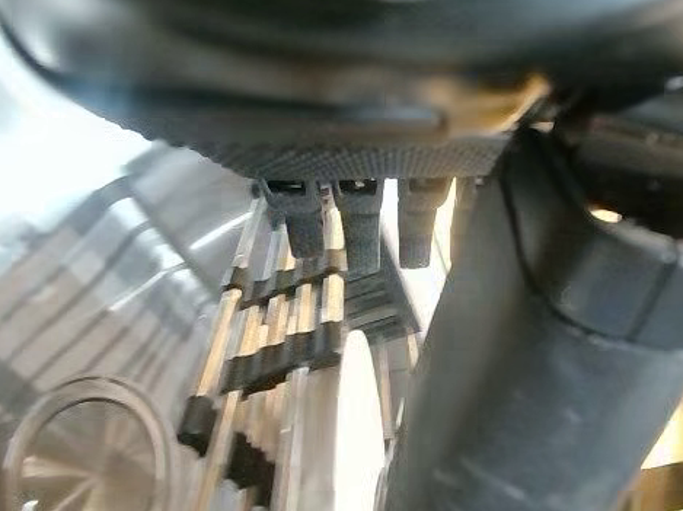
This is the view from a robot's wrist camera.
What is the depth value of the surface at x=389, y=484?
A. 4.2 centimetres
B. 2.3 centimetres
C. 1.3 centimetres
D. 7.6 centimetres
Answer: D.
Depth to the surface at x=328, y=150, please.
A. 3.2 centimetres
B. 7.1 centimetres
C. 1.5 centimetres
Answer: B.
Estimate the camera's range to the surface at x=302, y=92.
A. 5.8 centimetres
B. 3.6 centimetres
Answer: A.
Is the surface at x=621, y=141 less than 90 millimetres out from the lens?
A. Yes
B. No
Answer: A.
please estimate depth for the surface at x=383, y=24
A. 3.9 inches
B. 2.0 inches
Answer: B.
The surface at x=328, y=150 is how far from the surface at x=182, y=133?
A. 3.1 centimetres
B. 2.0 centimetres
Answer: B.
